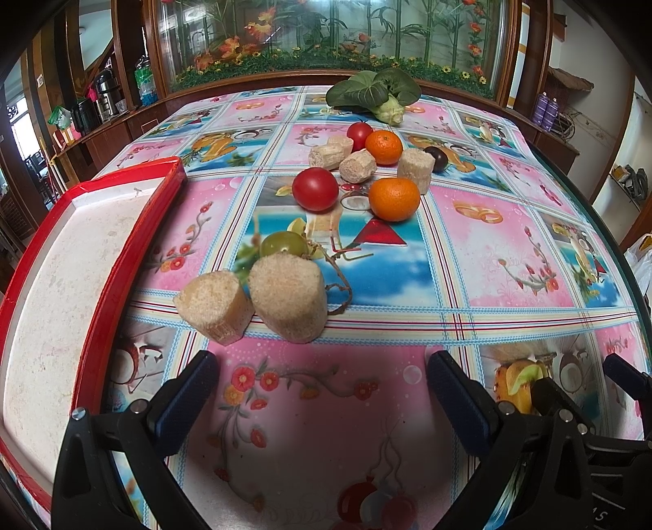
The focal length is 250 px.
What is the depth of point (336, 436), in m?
0.091
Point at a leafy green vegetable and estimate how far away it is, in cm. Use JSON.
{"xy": [375, 96], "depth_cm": 27.3}
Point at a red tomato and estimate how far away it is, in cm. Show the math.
Pixel: (315, 188)
Opposite edges: (297, 202), (335, 177)
Apparent size = √((335 - 297)² + (202 - 177)²) = 45 px
Real size ≈ 3.0 cm
Distance = focal length × real size / apparent size = 250 × 3.0 / 45 = 16.7 cm
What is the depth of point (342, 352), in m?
0.115
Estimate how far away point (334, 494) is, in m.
0.075
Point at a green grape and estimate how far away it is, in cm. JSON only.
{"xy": [283, 244], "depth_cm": 12.4}
